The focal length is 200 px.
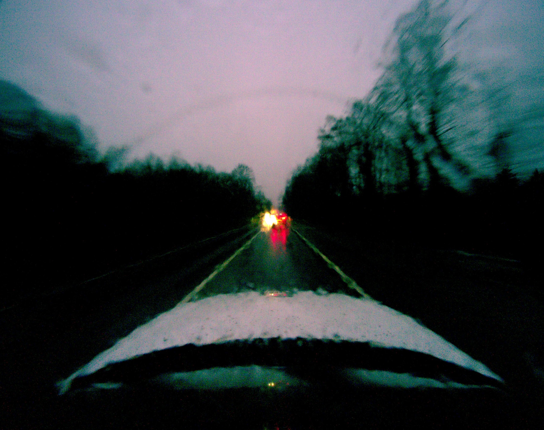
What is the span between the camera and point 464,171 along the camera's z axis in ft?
39.7

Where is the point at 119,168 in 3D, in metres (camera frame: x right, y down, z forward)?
(-17.04, -4.86, 22.13)

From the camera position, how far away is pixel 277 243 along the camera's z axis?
940 inches

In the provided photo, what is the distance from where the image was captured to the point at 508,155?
13737mm

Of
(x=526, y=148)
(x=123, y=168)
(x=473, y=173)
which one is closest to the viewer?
(x=473, y=173)

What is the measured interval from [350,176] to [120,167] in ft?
91.6

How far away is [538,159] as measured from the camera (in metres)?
12.7

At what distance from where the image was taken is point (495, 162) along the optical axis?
48.0 ft

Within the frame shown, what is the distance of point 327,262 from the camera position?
21.7 ft

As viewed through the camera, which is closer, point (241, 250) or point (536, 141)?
point (241, 250)

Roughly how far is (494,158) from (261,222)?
20.1 m

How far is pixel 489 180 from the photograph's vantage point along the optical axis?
11.9m

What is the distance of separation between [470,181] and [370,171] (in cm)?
1116

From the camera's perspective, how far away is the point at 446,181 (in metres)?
12.7

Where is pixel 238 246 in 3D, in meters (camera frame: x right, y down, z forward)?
(-1.60, 1.41, 8.82)

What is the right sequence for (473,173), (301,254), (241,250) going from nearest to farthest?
(301,254), (241,250), (473,173)

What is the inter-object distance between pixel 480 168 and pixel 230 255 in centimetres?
1551

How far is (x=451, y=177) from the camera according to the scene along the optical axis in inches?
483

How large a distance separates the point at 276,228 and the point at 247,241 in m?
13.2

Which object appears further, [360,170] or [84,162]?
[360,170]

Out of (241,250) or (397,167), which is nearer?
(241,250)

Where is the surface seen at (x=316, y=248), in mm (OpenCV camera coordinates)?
(1814, 1528, 9148)

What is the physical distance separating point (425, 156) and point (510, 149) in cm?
591
